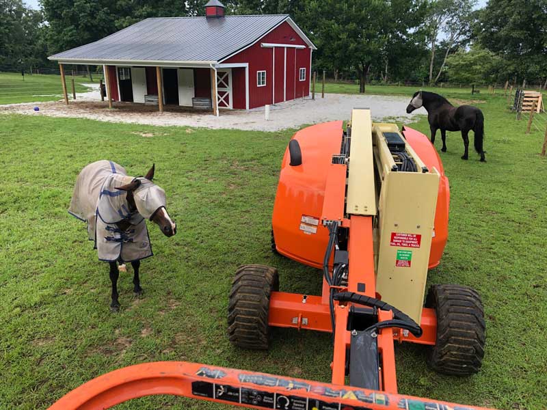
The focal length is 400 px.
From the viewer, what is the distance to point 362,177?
334 centimetres

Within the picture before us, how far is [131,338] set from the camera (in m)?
4.07

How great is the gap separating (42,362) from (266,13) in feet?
157

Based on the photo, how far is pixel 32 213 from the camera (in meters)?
7.02

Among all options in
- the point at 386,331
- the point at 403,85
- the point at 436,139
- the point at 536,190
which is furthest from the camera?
the point at 403,85

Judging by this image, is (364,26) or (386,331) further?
(364,26)

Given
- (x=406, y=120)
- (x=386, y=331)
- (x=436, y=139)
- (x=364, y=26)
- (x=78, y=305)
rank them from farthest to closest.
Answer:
(x=364, y=26) > (x=406, y=120) > (x=436, y=139) > (x=78, y=305) > (x=386, y=331)

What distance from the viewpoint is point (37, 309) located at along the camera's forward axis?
4.48 meters

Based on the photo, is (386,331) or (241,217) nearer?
(386,331)

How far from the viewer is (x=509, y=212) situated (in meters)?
7.56

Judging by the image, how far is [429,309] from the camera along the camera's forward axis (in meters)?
3.57

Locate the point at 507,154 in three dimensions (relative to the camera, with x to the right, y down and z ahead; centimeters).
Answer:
(707, -152, 1216)

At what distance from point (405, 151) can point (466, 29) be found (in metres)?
68.4

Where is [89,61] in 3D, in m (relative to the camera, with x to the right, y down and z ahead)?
(-9.66, -7.57, 21.19)

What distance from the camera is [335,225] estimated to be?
2.93 meters

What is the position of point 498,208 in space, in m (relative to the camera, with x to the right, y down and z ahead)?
(4.32, 0.07, 7.75)

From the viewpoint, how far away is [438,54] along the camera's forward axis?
202 feet

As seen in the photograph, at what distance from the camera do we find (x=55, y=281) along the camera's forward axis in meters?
4.99

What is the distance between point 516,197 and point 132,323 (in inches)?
309

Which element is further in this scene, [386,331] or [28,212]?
[28,212]

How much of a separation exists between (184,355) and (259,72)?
20.1 meters

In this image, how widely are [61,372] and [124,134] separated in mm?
11418

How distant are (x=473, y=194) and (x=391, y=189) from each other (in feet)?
22.8
